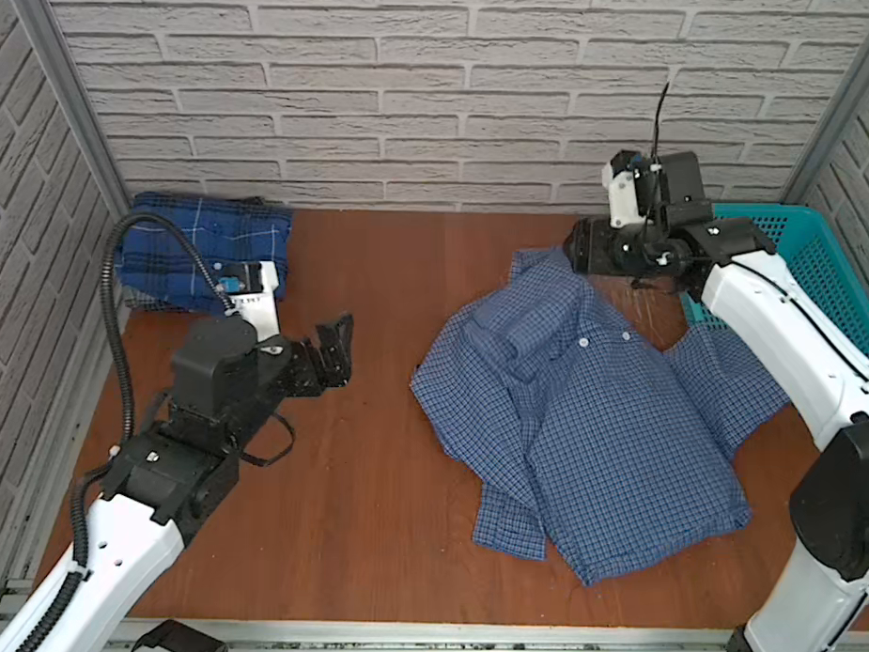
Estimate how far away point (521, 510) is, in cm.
87.9
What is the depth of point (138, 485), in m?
0.516
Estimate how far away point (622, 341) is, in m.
1.014
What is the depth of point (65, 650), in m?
0.434
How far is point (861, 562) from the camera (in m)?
0.495
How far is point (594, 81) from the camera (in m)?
1.077
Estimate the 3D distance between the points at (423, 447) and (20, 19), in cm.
81.4
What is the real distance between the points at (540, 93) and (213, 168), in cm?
57.6
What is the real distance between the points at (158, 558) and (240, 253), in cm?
64.7
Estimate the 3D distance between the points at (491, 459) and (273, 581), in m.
0.311
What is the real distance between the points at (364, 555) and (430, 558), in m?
0.083
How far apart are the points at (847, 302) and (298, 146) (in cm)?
90.7
